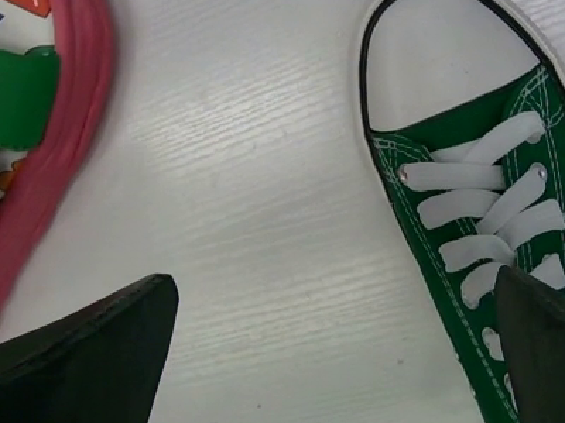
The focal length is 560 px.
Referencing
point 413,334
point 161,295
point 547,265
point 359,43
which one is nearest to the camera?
point 161,295

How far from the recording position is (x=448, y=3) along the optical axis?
20.7 centimetres

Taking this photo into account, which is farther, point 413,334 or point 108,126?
point 108,126

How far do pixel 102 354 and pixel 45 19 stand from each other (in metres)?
0.200

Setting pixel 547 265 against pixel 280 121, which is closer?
pixel 547 265

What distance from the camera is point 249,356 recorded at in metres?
0.305

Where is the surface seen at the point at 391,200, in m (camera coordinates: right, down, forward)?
(0.047, -0.005, 0.235)

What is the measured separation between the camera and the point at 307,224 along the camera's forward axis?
28.1cm

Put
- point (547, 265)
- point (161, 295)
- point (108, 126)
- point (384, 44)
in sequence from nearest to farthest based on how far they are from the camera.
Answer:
point (161, 295), point (547, 265), point (384, 44), point (108, 126)

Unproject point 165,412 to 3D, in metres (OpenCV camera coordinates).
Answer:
(-0.065, 0.114, 0.327)

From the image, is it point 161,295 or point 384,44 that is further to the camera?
point 384,44

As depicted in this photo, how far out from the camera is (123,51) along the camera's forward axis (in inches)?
11.39

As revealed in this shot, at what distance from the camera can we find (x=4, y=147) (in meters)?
0.264

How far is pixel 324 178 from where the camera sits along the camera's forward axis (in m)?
0.274

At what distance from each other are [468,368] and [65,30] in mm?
229

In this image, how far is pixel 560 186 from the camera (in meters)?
0.207

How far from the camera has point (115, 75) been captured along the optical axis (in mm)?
293

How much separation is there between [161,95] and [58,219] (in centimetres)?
9.3

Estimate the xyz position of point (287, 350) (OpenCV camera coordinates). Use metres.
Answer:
(0.003, 0.074, 0.298)

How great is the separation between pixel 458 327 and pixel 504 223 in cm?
4.9

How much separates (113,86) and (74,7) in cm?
4.4

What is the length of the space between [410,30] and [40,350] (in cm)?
17.2

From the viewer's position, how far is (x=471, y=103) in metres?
0.207
